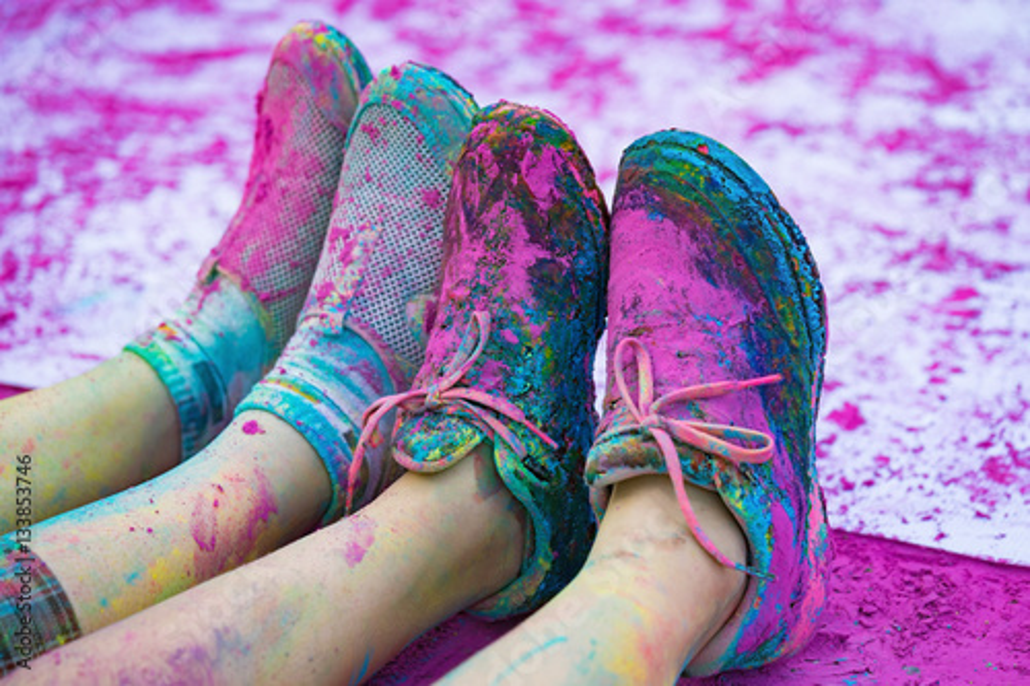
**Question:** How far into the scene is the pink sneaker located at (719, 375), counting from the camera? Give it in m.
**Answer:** From where the picture was taken, the pink sneaker located at (719, 375) is about 0.631 metres away.

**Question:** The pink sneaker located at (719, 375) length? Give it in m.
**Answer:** Lengthwise, the pink sneaker located at (719, 375) comes in at around 0.250 metres.

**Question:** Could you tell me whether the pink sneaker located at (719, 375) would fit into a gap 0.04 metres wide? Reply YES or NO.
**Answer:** NO.

